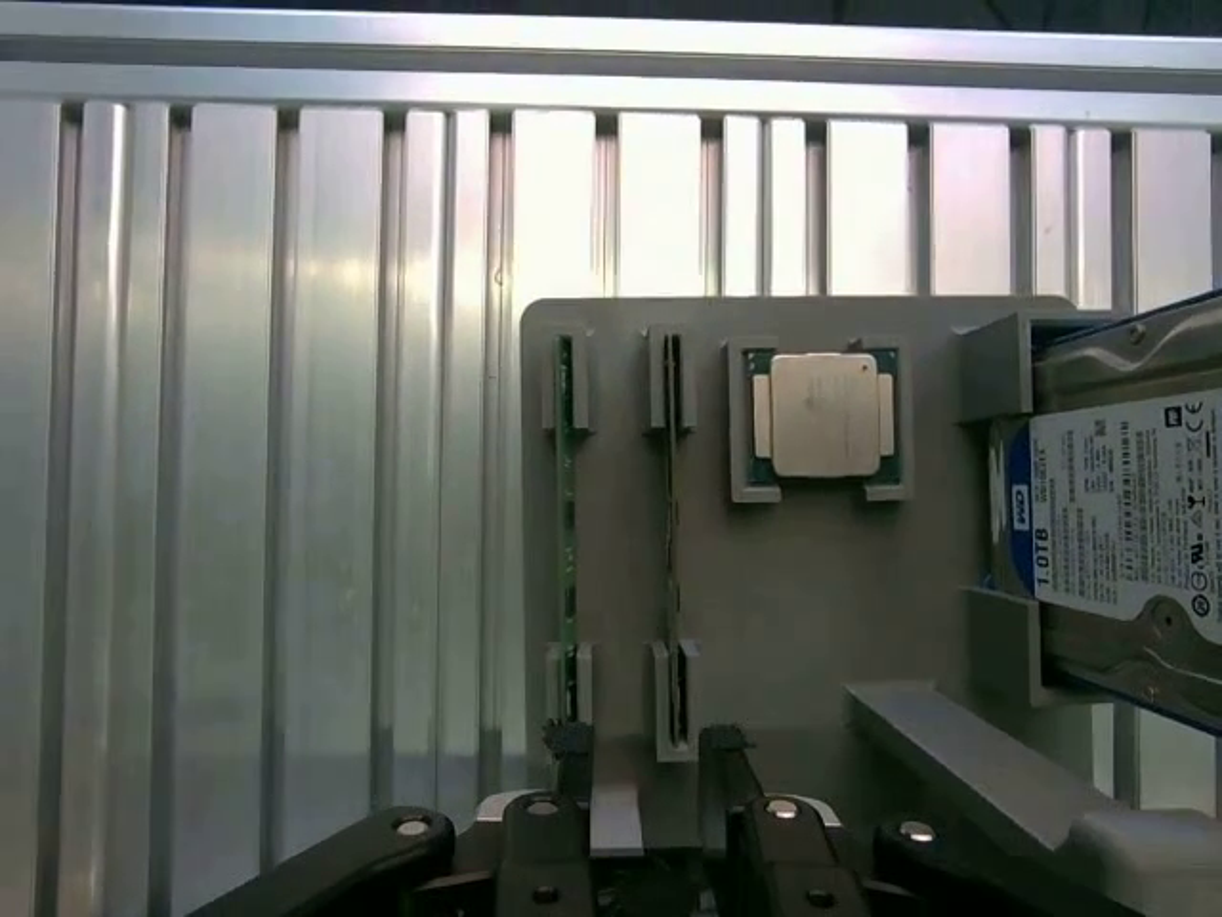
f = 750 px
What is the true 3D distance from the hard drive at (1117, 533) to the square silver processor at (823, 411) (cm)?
Around 9.4 cm, point to point.
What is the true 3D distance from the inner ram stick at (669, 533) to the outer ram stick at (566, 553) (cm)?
Around 3.9 cm, point to point.
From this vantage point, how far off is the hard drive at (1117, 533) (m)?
The camera is 0.204 m from the hard drive at (1117, 533).
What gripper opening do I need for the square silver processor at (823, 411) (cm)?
3.7 cm, roughly.
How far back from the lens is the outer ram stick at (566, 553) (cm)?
Looks like 25.1 cm.
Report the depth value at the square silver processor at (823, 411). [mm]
It's about 260 mm away.
